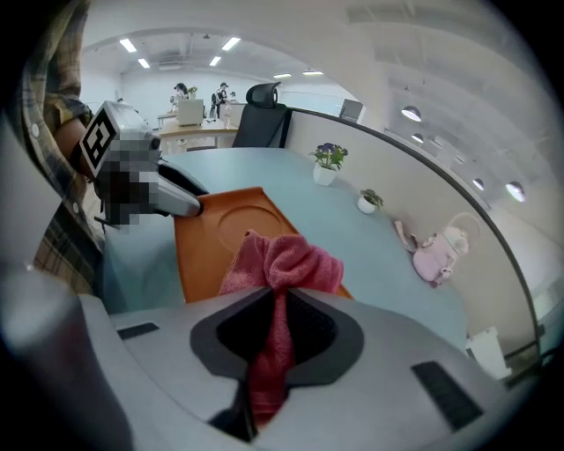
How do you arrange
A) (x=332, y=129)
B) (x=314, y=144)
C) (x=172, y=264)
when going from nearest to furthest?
1. (x=172, y=264)
2. (x=332, y=129)
3. (x=314, y=144)

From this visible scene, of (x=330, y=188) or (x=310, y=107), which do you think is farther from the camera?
(x=310, y=107)

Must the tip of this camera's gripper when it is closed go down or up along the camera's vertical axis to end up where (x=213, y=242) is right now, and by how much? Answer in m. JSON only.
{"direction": "up", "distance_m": 0.030}

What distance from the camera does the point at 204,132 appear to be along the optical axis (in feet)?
2.997

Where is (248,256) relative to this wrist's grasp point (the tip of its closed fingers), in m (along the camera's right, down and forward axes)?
(-0.025, -0.020, 0.014)

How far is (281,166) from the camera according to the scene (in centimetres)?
52.1

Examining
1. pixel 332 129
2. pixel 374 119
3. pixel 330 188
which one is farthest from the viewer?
pixel 374 119

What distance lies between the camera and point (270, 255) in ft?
0.384

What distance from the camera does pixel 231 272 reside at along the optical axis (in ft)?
0.382

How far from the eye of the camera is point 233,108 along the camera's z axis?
1.033 metres

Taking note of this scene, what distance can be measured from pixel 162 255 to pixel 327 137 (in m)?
0.740

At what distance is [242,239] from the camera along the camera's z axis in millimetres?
148

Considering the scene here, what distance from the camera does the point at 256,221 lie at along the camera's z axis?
0.567 feet

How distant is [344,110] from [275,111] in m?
5.035

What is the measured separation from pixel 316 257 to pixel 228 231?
104mm

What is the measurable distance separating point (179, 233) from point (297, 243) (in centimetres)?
13.3

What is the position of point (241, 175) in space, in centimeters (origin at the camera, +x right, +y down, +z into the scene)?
(-13.1, -14.6, 39.7)

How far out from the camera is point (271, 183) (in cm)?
39.9

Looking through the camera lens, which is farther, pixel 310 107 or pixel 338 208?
pixel 310 107

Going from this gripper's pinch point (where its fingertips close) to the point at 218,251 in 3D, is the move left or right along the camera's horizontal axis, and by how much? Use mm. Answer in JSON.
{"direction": "left", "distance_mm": 59}

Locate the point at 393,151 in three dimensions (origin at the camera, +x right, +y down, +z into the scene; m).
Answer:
(0.407, -0.259, 0.365)

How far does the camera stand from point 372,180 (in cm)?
46.5

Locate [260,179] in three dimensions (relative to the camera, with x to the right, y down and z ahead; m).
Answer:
(-0.069, -0.135, 0.405)

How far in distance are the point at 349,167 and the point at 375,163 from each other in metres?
0.119

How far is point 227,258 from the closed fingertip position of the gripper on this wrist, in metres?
0.055

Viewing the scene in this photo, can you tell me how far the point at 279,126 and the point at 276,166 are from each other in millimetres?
344

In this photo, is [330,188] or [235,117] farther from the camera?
[235,117]
